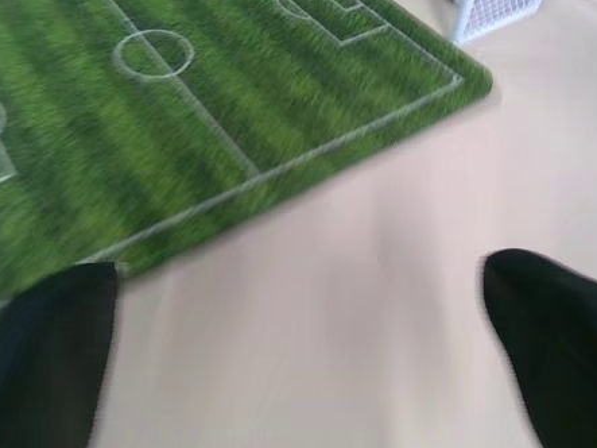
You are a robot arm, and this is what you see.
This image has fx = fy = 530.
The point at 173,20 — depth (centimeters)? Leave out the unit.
26.3
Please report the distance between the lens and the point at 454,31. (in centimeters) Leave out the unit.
26.2
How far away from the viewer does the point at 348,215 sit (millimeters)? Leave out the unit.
191
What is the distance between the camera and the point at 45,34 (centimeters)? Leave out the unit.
24.5
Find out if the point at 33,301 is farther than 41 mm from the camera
yes
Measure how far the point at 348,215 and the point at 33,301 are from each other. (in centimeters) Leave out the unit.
12.9
